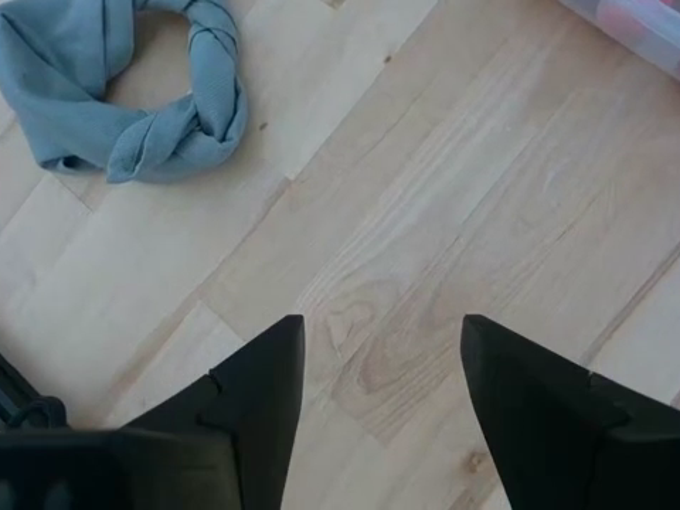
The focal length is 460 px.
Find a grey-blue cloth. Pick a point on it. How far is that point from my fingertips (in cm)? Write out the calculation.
Where the fingertips would meet: pixel (387, 339), depth: about 11.0 cm
Grey-blue cloth: pixel (60, 40), depth: about 27.7 cm
Ahead = object depth - fingertip depth = 27.7 - 11.0 = 16.7 cm
Right of the fingertips: about -18.4 cm
Down from the fingertips: about -15.3 cm
Straight-line distance = sqrt(ahead^2 + right^2 + down^2) = sqrt(16.7^2 + (-18.4)^2 + (-15.3)^2) = 29.2 cm
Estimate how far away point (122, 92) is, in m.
0.296
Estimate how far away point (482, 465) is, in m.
0.248
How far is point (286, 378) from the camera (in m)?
0.085
